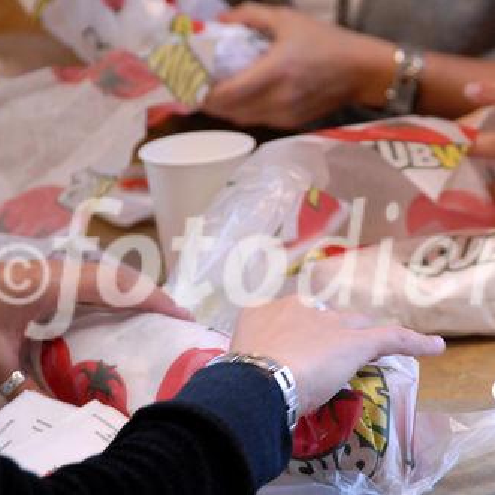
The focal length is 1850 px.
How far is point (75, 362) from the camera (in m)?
1.277
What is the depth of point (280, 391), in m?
1.086
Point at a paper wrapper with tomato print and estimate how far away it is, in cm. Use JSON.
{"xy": [322, 437], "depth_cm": 115.1}
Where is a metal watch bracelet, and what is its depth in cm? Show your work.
Location: (274, 374)
Edges: (226, 353), (298, 403)
Span in pixels = √((298 − 226)² + (403 − 353)²) = 88 px
Real span ≈ 5.2 cm
Depth = focal length × real span / span in pixels = 1850 × 5.2 / 88 = 109.3 cm
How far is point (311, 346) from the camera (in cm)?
114.0
